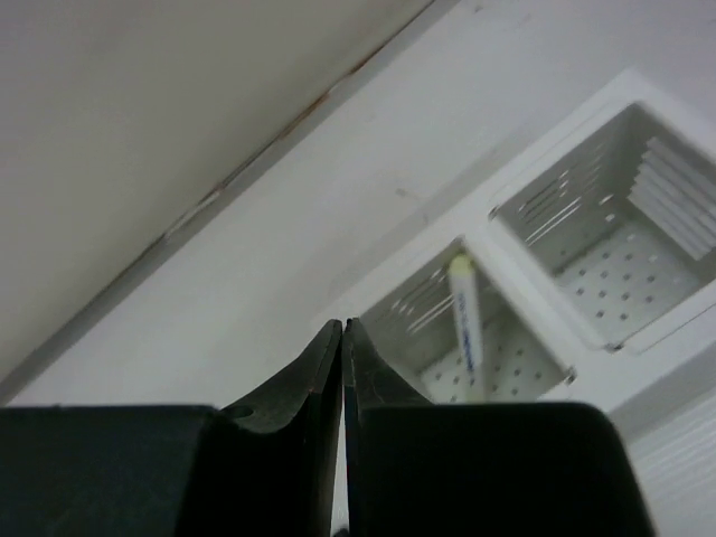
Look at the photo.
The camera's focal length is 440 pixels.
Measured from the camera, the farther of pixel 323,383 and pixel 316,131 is pixel 316,131.
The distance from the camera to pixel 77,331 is 49.9 cm.
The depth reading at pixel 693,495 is 24.2 cm.
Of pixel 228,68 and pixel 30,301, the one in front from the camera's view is pixel 228,68.
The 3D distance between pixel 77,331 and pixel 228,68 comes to 34.2 cm.
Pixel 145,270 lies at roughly 47.8 cm from the camera.
